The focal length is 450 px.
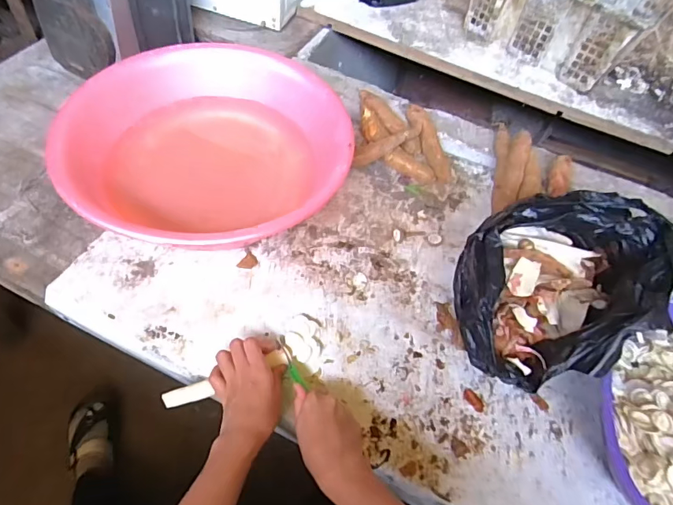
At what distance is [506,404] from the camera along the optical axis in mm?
573

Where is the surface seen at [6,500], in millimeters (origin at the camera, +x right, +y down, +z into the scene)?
(-733, 547, 979)

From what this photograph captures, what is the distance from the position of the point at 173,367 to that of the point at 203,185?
288 millimetres

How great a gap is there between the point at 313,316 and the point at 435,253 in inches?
8.66

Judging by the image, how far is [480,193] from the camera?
77.8 centimetres

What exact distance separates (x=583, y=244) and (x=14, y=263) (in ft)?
2.729

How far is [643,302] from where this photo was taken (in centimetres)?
52.6

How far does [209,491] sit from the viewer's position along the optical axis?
0.372 meters

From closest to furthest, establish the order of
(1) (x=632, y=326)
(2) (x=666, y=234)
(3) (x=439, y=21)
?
1. (1) (x=632, y=326)
2. (2) (x=666, y=234)
3. (3) (x=439, y=21)

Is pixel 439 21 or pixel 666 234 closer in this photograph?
pixel 666 234

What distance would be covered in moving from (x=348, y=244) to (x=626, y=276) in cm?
35.8

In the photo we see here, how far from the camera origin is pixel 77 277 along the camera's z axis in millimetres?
595

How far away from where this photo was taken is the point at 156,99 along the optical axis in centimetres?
72.1

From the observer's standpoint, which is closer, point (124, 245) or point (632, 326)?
point (632, 326)

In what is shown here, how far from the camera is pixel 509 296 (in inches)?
23.32

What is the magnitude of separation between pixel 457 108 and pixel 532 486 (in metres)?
1.355

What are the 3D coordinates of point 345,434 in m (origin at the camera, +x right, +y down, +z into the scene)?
(0.007, 0.181, 0.461)

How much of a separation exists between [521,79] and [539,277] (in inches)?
19.88

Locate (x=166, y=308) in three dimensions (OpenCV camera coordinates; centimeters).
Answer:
(-22.7, 7.4, 58.8)

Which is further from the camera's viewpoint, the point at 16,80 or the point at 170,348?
the point at 16,80

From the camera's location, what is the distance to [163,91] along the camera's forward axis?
28.51 inches

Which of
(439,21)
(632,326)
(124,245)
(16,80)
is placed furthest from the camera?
(439,21)

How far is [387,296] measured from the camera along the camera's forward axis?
64.3cm
